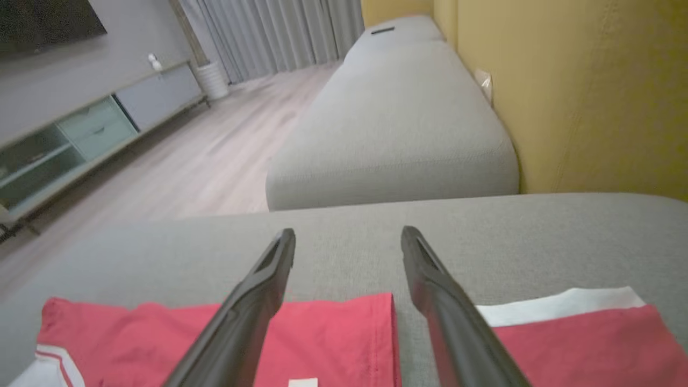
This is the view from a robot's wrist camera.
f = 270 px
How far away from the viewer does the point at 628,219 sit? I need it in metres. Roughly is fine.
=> 0.28
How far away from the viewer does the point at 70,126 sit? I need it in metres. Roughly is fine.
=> 1.63
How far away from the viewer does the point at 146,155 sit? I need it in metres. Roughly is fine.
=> 2.13
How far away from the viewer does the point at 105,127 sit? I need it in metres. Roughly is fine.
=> 1.84
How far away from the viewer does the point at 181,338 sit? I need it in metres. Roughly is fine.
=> 0.25
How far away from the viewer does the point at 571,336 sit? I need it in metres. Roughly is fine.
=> 0.15
